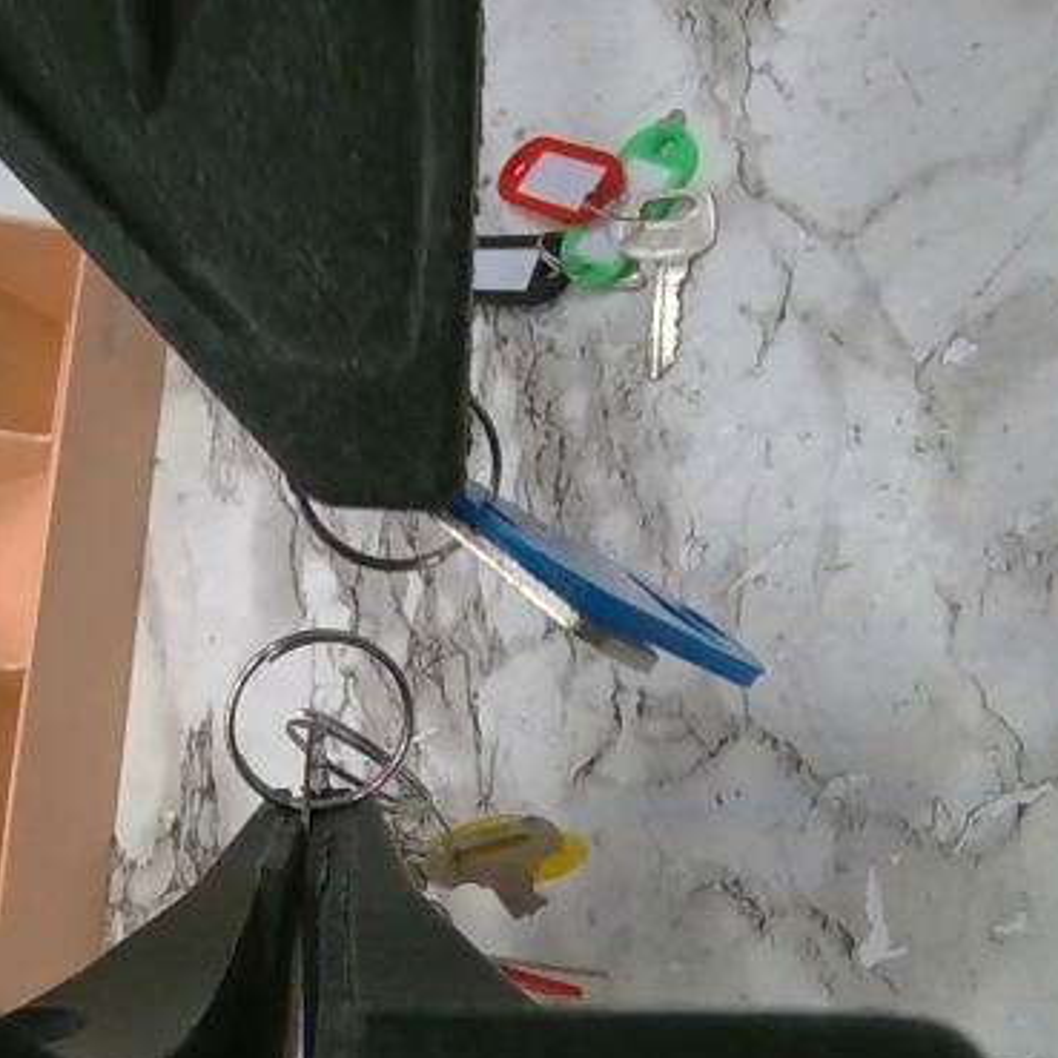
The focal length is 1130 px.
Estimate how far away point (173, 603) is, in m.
0.387
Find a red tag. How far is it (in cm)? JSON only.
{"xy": [554, 176], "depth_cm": 32.4}
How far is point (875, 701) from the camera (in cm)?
24.4
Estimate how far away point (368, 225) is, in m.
0.081
